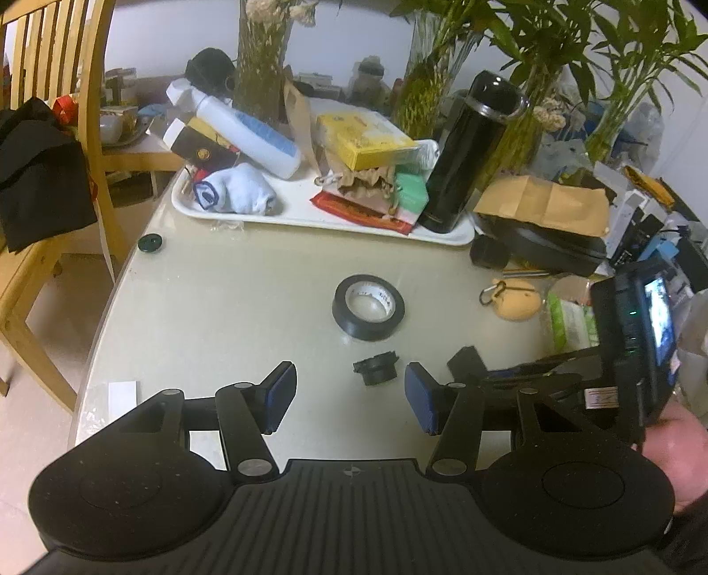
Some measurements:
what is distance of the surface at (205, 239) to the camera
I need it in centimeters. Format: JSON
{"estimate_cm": 35}
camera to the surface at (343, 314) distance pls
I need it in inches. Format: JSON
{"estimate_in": 12}
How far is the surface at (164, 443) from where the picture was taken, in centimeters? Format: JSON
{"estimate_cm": 6}
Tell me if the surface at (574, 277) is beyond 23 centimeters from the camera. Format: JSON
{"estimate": true}
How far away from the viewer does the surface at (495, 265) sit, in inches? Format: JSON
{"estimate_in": 17}
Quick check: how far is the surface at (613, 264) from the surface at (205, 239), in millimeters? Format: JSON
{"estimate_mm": 751}
